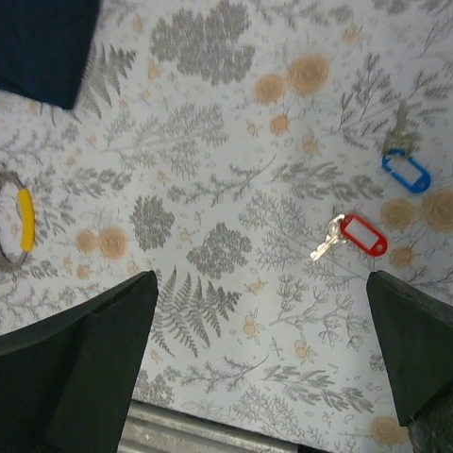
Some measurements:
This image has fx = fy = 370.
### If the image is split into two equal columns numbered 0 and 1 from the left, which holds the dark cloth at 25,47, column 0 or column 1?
Column 0.

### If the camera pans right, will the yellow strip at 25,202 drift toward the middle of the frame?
No.

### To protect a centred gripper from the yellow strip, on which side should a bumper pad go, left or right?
Left.

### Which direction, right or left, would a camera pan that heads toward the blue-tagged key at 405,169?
Right.

